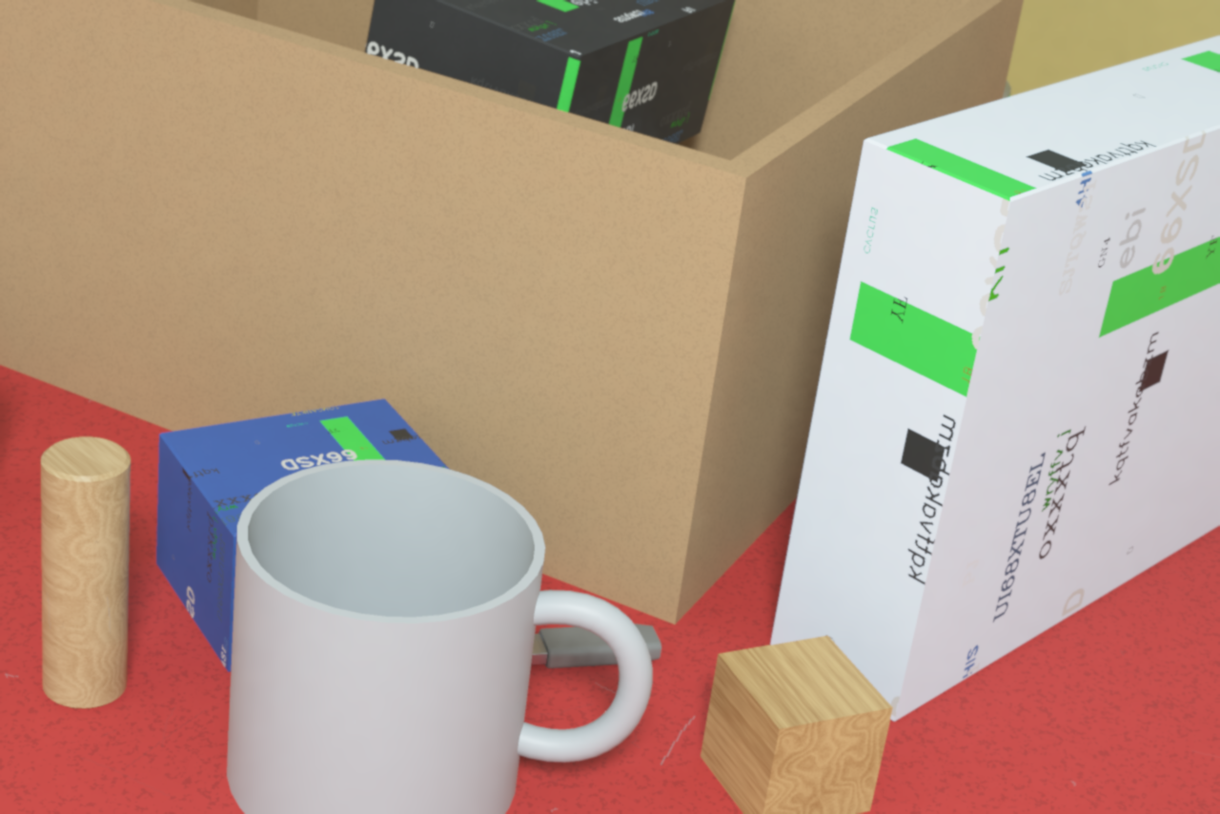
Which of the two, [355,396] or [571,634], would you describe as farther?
[355,396]

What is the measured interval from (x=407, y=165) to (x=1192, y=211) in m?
0.27

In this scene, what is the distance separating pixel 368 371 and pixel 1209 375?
0.31 metres

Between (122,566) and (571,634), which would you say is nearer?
(122,566)

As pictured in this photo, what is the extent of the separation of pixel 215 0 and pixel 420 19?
0.25 m

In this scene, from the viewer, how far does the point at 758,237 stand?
70.1cm

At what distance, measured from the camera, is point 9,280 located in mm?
840

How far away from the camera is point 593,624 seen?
620 millimetres

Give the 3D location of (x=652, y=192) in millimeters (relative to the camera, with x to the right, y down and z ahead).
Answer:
(14, -70, 690)

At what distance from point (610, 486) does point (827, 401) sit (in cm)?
8.9

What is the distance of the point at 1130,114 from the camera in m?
0.71

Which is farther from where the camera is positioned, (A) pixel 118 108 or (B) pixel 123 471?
(A) pixel 118 108

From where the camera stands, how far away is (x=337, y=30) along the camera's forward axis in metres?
1.08

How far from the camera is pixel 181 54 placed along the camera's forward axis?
29.84 inches

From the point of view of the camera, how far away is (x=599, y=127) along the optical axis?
696 mm

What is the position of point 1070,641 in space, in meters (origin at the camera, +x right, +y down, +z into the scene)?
(0.167, 0.085, 0.772)

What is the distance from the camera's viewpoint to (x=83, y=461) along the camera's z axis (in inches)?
25.05

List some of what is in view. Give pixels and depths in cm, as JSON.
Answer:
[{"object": "block", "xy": [795, 729], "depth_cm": 63.8}]
